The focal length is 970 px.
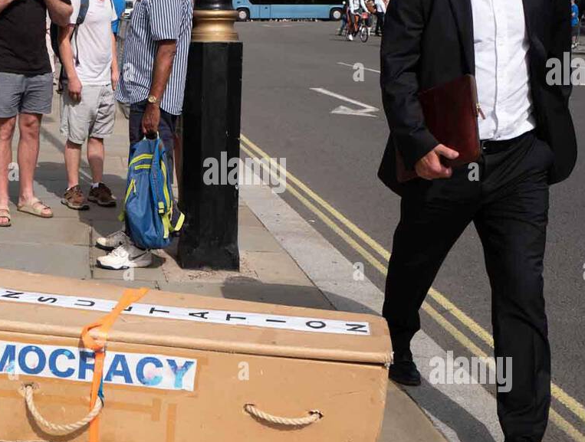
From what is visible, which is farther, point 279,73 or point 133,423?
point 279,73

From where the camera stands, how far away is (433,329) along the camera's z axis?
16.5 feet

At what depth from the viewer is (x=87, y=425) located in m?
3.29

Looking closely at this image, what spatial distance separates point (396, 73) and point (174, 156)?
136 inches

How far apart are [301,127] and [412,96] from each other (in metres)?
9.56

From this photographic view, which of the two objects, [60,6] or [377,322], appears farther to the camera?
[60,6]

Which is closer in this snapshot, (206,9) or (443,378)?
(443,378)

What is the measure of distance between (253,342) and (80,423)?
65cm

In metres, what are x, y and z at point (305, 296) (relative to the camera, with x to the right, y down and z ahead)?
(0.07, 0.41, 5.25)

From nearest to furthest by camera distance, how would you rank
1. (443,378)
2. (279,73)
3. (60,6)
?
1. (443,378)
2. (60,6)
3. (279,73)

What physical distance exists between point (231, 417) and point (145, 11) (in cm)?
314

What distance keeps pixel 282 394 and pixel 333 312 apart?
0.53m

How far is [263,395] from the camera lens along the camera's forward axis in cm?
322

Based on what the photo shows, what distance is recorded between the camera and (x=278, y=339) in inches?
127

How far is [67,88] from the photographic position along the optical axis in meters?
7.01

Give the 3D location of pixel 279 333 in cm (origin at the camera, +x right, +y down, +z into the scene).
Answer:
(-5, 38, 330)

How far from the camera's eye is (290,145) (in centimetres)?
1145

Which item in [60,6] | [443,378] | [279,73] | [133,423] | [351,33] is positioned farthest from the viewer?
[351,33]

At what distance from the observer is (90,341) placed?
3.18m

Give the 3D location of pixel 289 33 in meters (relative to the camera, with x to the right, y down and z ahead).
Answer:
(-0.14, -8.24, 42.28)

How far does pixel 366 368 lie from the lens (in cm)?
317

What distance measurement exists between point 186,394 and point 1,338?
2.13 ft

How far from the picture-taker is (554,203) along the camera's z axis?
8089 millimetres
